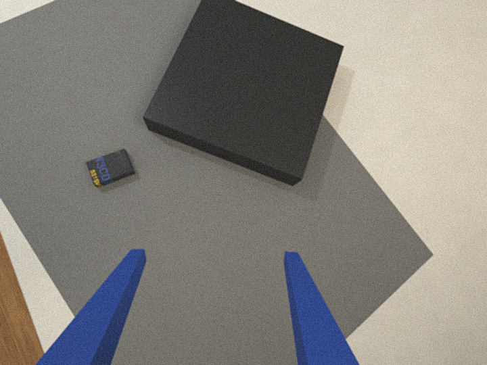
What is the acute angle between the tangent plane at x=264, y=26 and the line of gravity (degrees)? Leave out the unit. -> 90
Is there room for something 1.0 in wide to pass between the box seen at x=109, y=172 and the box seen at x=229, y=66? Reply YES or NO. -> YES.
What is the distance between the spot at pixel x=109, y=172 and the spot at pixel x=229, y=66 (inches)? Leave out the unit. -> 8.5
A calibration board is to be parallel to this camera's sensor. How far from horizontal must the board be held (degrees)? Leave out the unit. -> 15
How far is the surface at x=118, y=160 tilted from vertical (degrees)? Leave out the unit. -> 90
